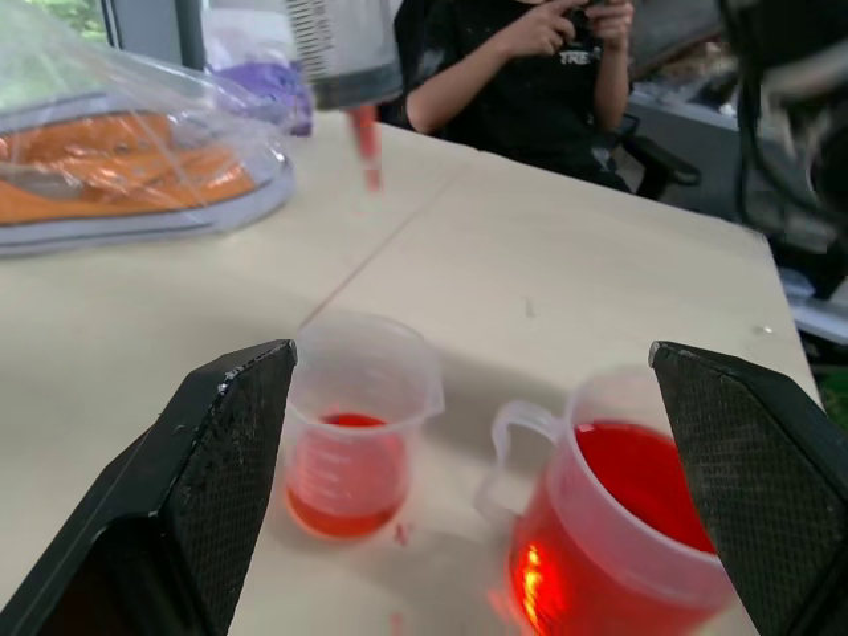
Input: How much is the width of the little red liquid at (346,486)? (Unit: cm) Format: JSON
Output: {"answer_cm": 5.8}
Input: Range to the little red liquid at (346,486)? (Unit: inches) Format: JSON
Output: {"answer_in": 9.3}
